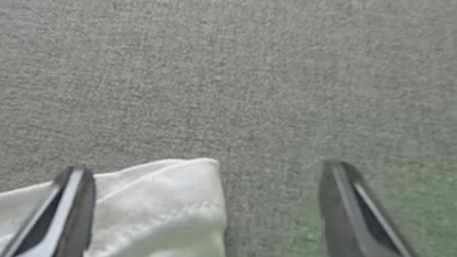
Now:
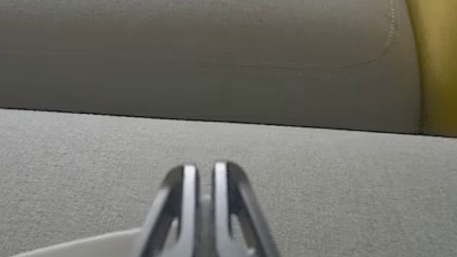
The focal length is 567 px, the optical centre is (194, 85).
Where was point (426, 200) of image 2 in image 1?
out of view
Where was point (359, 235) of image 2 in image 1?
out of view
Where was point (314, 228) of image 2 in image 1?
out of view
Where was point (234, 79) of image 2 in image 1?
out of view
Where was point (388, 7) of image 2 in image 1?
out of view
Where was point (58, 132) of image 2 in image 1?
out of view
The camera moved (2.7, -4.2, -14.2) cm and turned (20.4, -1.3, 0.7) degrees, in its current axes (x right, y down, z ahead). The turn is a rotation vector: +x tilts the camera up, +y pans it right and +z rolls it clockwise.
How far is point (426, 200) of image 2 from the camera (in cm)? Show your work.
Match in image 1: out of view, so can't triangulate
Depth ≈ 32.2 cm
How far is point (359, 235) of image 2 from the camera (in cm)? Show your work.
Match in image 1: out of view, so can't triangulate
Depth ≈ 30.1 cm
